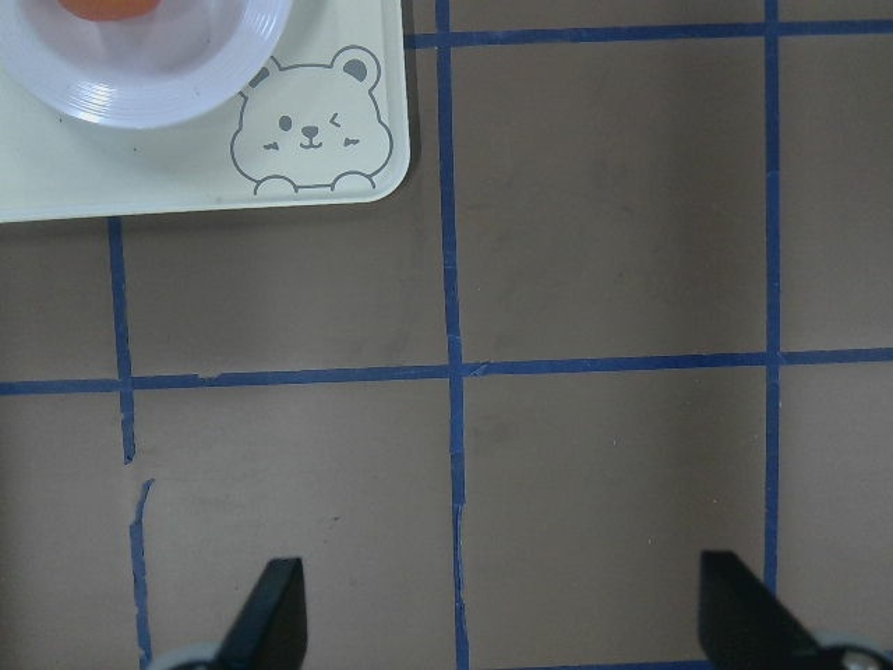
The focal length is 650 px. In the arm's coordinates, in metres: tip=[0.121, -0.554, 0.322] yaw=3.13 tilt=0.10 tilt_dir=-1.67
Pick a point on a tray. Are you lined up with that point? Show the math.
Tray: at (314, 133)
Spot straight below the gripper: (464, 406)
Error right in the image ~ -0.103 m
Error up in the image ~ 0.200 m
Image right, in the arm's axes = (cos(yaw), sin(yaw)) = (cos(3.13), sin(3.13)) = (-1.000, 0.012)
Image up, in the arm's axes = (-sin(yaw), cos(yaw)) = (-0.012, -1.000)
Move = error right * image right + error up * image up = -0.103 * (-1.000, 0.012) + 0.200 * (-0.012, -1.000) = (0.101, -0.201) m
Goal = tip + move = (0.121, -0.554) + (0.101, -0.201) = (0.222, -0.755) m
Distance to move = sqrt(0.101**2 + (-0.201)**2) = 0.225 m
Lined up (within 0.02 m)? 0.225 >= 0.02, so no
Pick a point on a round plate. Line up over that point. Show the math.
Round plate: at (159, 69)
Spot straight below the gripper: (464, 406)
Error right in the image ~ -0.210 m
Error up in the image ~ 0.246 m
Image right, in the arm's axes = (cos(yaw), sin(yaw)) = (cos(3.13), sin(3.13)) = (-1.000, 0.012)
Image up, in the arm's axes = (-sin(yaw), cos(yaw)) = (-0.012, -1.000)
Move = error right * image right + error up * image up = -0.210 * (-1.000, 0.012) + 0.246 * (-0.012, -1.000) = (0.207, -0.249) m
Goal = tip + move = (0.121, -0.554) + (0.207, -0.249) = (0.328, -0.803) m
Distance to move = sqrt(0.207**2 + (-0.249)**2) = 0.324 m
Already lined up (within 0.02 m)? 0.324 >= 0.02, so no
